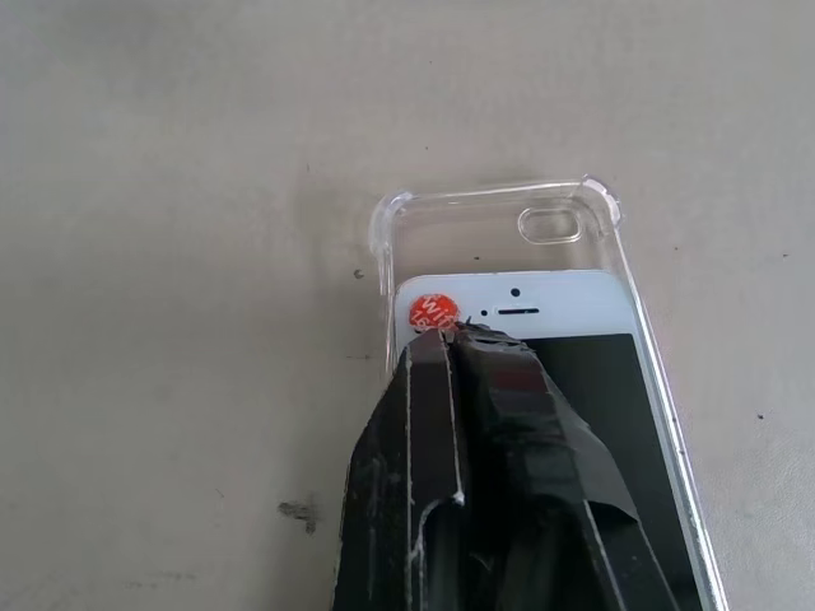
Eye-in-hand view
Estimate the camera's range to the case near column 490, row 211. The case near column 490, row 211 has a depth from the camera of 114mm.
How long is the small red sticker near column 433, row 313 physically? The span of the small red sticker near column 433, row 313 along its longest direction is 10mm.
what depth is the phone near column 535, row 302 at The distance between the lens and the phone near column 535, row 302 is 103mm.
